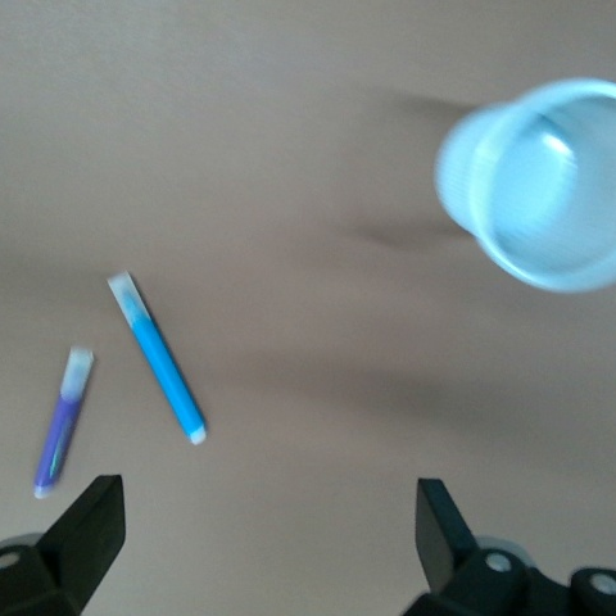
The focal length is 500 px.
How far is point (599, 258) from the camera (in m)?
0.249
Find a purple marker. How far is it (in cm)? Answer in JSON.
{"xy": [78, 366], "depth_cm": 35.2}
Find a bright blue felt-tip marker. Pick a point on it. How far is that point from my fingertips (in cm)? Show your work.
Where the fingertips would meet: pixel (276, 490), depth ~ 16.4 cm
Bright blue felt-tip marker: pixel (121, 282), depth ~ 33.2 cm
Ahead = object depth - fingertip depth = 33.2 - 16.4 = 16.8 cm
Right of the fingertips ~ -11.5 cm
Down from the fingertips ~ -7.8 cm
Total distance = sqrt(ahead**2 + right**2 + down**2) = sqrt(16.8**2 + (-11.5)**2 + (-7.8)**2) = 21.8 cm
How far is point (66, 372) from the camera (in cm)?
35.4
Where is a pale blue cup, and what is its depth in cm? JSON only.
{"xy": [566, 179], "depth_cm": 29.1}
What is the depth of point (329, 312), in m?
0.335
